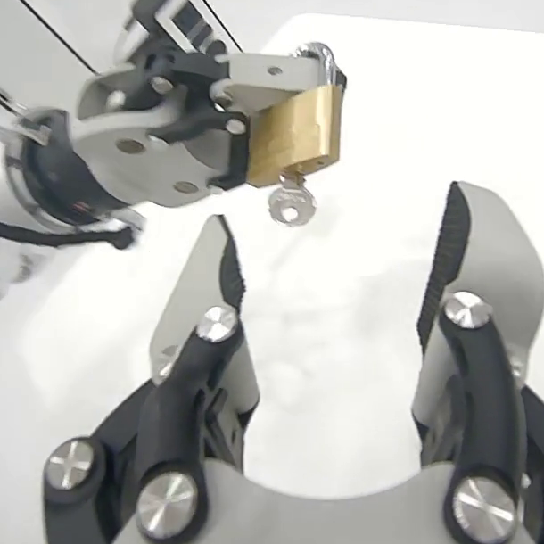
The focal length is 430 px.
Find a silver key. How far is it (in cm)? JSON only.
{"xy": [290, 202], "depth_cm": 19.4}
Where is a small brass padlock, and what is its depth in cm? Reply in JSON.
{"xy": [300, 136], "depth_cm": 17.3}
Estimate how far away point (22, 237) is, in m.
0.23
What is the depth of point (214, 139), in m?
0.20
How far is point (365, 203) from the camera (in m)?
0.39
